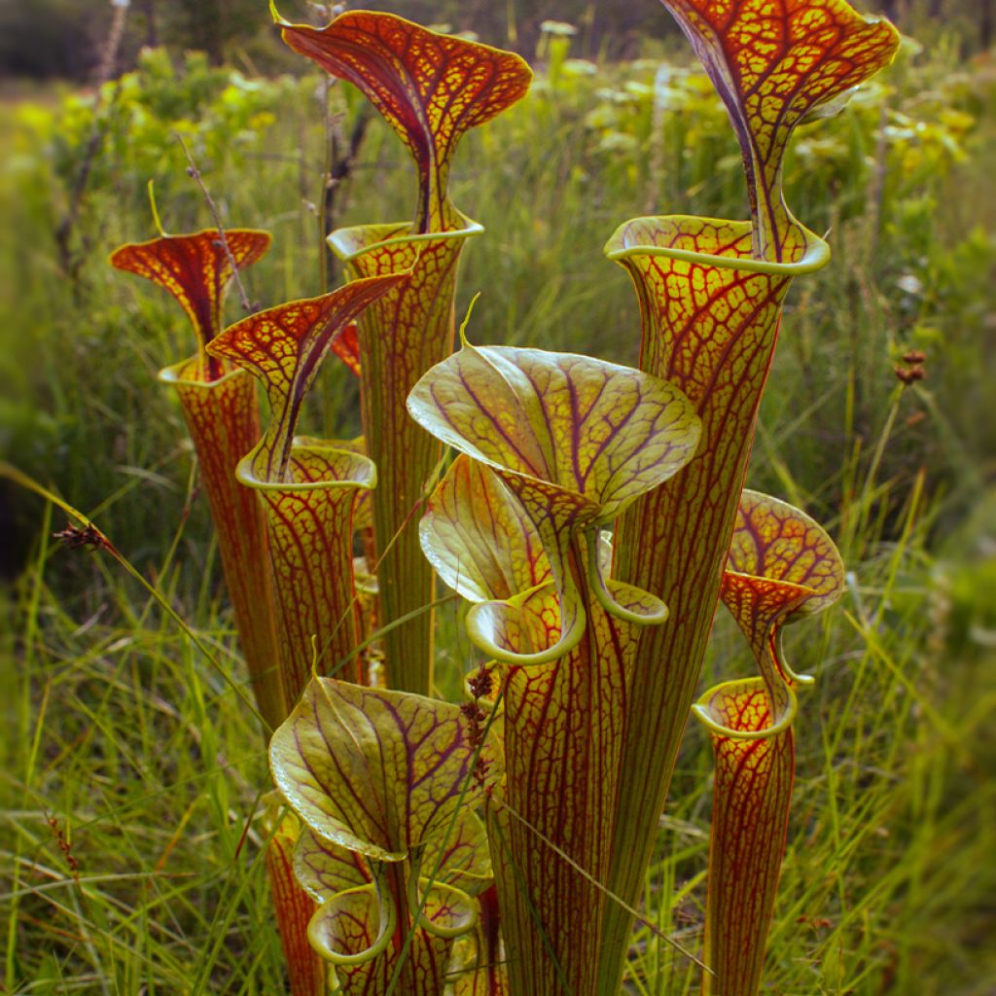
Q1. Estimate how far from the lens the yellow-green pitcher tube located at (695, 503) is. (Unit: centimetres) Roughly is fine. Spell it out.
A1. Fifty-two centimetres

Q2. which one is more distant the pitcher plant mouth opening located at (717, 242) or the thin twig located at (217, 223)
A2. The thin twig

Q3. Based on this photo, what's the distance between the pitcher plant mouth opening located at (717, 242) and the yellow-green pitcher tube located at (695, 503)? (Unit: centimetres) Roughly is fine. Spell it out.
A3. Ten centimetres

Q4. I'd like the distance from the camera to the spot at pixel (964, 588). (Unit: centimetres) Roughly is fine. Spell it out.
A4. Thirty-eight centimetres

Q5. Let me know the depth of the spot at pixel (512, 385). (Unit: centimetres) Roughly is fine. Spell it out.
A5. Forty-nine centimetres

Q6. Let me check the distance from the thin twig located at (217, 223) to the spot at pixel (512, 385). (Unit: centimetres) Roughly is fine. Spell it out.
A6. Twenty centimetres

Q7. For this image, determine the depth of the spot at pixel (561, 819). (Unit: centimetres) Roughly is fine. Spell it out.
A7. Fifty-three centimetres

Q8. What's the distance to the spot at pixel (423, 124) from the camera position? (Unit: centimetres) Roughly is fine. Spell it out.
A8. Fifty-nine centimetres

